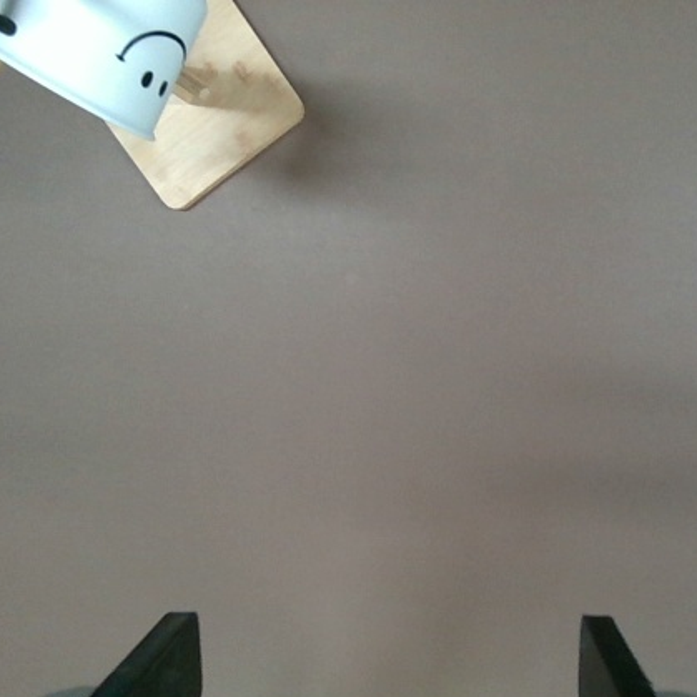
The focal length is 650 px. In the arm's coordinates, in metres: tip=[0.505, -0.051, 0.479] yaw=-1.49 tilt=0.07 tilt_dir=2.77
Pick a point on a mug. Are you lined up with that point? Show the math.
Mug: pixel (110, 57)
Spot straight below the gripper: (436, 395)
Offset right in the picture ~ -0.159 m
Offset up in the picture ~ 0.218 m
Picture right, in the arm's axes = (cos(yaw), sin(yaw)) = (cos(-1.49), sin(-1.49)) = (0.081, -0.997)
Picture up, in the arm's axes = (-sin(yaw), cos(yaw)) = (0.997, 0.081)
Move = offset right * picture right + offset up * picture up = -0.159 * (0.081, -0.997) + 0.218 * (0.997, 0.081) = (0.204, 0.176) m
New position = tip + move = (0.505, -0.051) + (0.204, 0.176) = (0.709, 0.125) m
Distance to move = sqrt(0.204**2 + 0.176**2) = 0.269 m
Lined up (within 0.02 m)? 0.269 >= 0.02, so no
